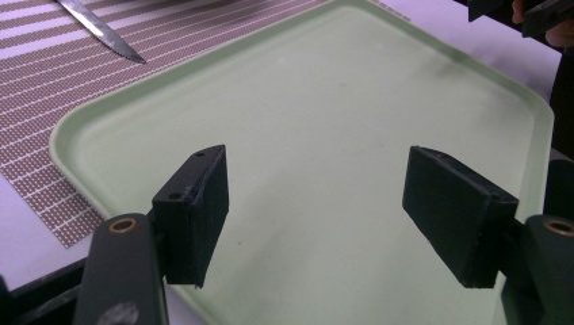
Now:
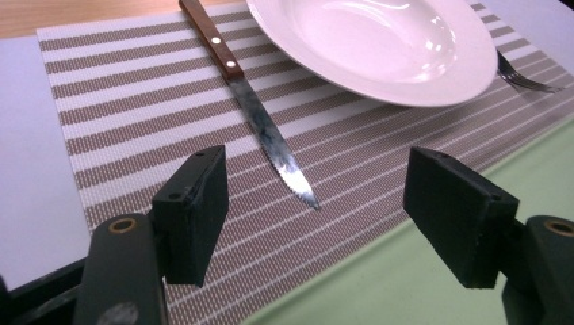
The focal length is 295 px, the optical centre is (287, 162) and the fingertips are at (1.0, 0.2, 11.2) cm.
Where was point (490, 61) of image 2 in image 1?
out of view
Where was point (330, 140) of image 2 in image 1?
[153, 28]
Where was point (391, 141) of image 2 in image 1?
[205, 24]
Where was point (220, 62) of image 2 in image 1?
out of view
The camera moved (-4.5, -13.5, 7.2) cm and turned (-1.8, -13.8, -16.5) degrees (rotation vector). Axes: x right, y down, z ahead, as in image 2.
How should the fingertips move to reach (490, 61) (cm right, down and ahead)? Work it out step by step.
Match in image 1: out of view, so can't triangulate
Depth by eye ≈ 23.1 cm
Right of the camera ≈ 16.1 cm
Down from the camera ≈ -8.0 cm
From the fingertips = (right, down, depth) − fingertips = (16.1, -8.0, 23.1) − (1.0, 0.2, 11.2) = (15.1, -8.2, 11.9) cm
Would the fingertips close on that exact spot? no
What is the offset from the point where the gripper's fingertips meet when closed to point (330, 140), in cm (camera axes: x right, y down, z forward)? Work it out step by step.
Match in image 1: (153, 28)
Lens distortion: small
With the camera's turn undone = (153, 28) rotated by (1.8, 13.8, 16.5) degrees = (271, 4)
Parallax in y = 4 − 140 = -136 px
Pixels from centre = 4 − 162 = -158 px
Depth = (focal length × move down − pixels from centre × move ahead) ÷ parallax = (295 × (-13.5) − (-158) × 7.2) ÷ (-136) = (-3982.5 − (-1137.6)) ÷ (-136) = -2844.9 ÷ (-136) = 20.9 cm
Right of the camera = (x − centre x) × depth ÷ focal length = (330 − 287) × 20.9 ÷ 295 = 3.0 cm
Down from the camera = (y − centre y) × depth ÷ focal length = (140 − 162) × 20.9 ÷ 295 = -1.6 cm
From the fingertips = (right, down, depth) − fingertips = (3.0, -1.6, 20.9) − (1.0, 0.2, 11.2) = (2.0, -1.8, 9.7) cm
Would the fingertips close on that exact spot? no
